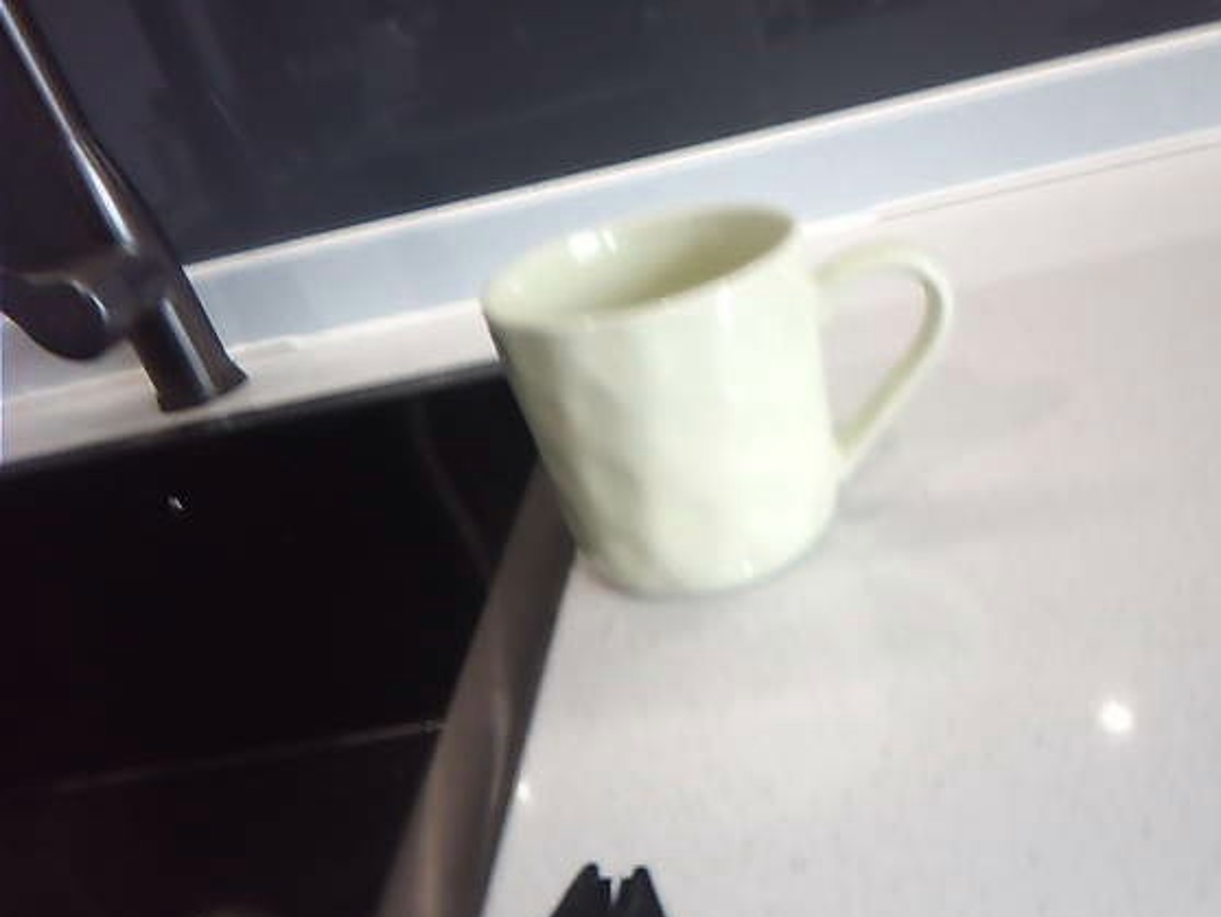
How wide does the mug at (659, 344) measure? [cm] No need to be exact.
Best guess: 12 cm.
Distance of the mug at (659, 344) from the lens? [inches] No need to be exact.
Roughly 10 in from the viewpoint.
